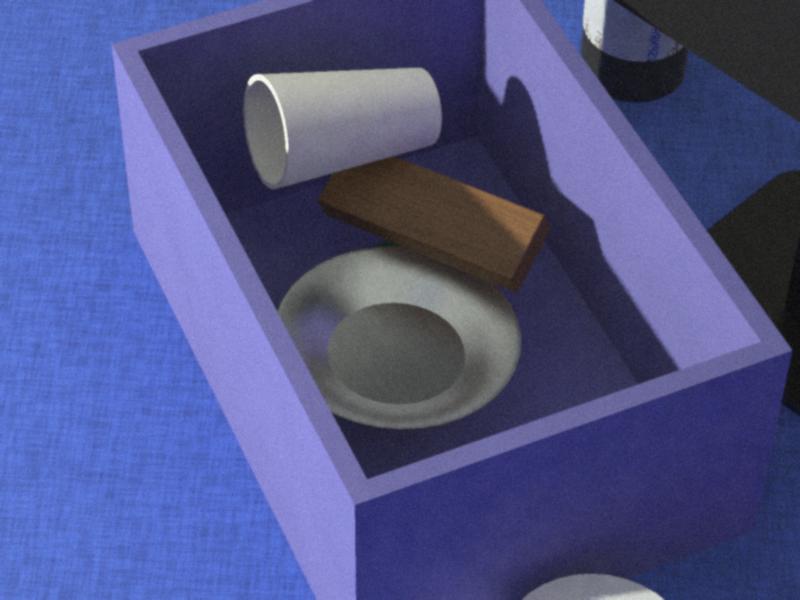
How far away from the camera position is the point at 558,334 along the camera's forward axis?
4.894 ft

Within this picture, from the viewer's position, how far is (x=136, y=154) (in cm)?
145.9

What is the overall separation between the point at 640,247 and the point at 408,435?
0.612ft

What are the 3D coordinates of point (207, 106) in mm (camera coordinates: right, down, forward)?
(-123, -123, 1479)

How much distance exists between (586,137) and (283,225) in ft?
0.785

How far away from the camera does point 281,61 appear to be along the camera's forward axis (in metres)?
1.478

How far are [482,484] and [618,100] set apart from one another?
0.482 metres

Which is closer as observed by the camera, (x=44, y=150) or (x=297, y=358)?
(x=297, y=358)

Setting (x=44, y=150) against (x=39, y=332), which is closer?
(x=39, y=332)

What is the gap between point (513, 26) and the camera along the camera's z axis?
58.15 inches

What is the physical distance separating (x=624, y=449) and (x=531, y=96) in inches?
12.06

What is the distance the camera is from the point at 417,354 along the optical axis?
1.430 m

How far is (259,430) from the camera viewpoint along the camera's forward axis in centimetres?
136.5

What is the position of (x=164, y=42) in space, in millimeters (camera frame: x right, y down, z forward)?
(-145, -158, 1425)

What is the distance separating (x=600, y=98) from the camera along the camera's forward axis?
139.5cm

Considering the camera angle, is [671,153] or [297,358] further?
[671,153]

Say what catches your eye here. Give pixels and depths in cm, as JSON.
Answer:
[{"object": "plate", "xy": [401, 337], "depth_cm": 143.9}, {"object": "block", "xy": [438, 218], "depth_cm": 144.7}]

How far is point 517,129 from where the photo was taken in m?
1.528
